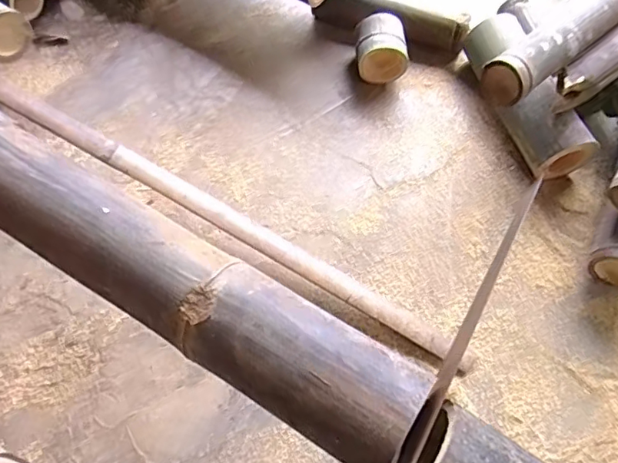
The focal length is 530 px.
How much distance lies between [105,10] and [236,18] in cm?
21.7

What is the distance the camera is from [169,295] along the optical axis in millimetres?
365

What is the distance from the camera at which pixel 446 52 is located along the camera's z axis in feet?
2.656

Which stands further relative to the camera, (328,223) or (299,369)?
(328,223)

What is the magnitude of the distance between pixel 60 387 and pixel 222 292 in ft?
1.148

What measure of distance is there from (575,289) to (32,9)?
888 mm

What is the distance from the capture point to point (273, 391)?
0.340 m

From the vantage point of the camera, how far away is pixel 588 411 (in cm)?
58.0

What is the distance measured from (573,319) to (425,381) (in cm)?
38.6

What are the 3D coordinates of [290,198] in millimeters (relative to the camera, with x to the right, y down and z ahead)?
(-25, -44, 699)

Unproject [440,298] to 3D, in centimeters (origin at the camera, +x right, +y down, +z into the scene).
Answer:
(16.2, 8.2, 64.2)

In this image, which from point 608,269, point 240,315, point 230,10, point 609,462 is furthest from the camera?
point 230,10

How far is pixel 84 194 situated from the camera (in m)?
0.402

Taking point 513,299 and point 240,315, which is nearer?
point 240,315

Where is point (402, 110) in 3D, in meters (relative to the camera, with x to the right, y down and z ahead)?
(0.137, -0.178, 0.769)

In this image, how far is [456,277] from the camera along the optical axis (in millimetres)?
654

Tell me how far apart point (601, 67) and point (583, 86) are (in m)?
0.035

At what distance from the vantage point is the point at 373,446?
31.5cm

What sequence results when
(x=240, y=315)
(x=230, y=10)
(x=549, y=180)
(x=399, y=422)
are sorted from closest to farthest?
(x=399, y=422) < (x=240, y=315) < (x=549, y=180) < (x=230, y=10)

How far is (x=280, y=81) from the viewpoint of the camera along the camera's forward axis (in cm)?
80.0

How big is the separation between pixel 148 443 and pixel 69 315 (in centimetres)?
18.0

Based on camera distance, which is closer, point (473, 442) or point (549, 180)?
point (473, 442)

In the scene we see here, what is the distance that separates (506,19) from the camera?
763mm
